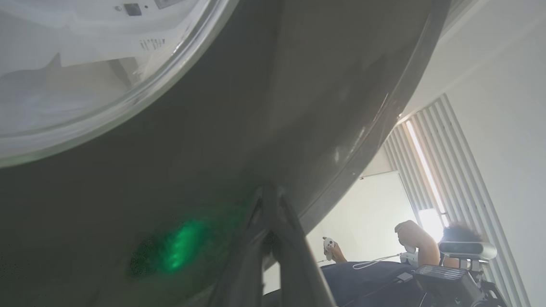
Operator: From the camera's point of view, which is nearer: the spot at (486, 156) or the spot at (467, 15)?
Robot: spot at (467, 15)
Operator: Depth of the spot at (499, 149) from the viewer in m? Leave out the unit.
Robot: 1.52
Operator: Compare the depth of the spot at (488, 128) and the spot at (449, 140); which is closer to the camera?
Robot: spot at (488, 128)
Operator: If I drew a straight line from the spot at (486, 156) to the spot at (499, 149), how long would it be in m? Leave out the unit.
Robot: 0.09
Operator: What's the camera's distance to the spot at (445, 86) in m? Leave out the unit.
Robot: 1.69
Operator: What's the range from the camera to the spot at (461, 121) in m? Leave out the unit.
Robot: 1.68
